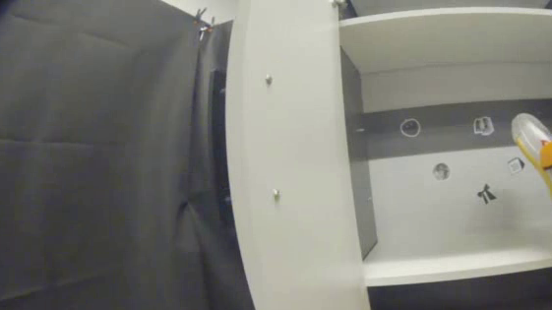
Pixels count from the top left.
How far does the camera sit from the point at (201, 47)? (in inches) Close to 53.4 in.
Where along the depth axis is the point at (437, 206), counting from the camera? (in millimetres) 636 mm.
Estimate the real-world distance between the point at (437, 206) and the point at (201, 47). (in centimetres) Estimated: 124.3 cm.
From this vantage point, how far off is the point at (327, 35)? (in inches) Depth: 16.9 in.
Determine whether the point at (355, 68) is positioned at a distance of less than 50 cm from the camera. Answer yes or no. No
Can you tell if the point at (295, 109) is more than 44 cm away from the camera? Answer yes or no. No
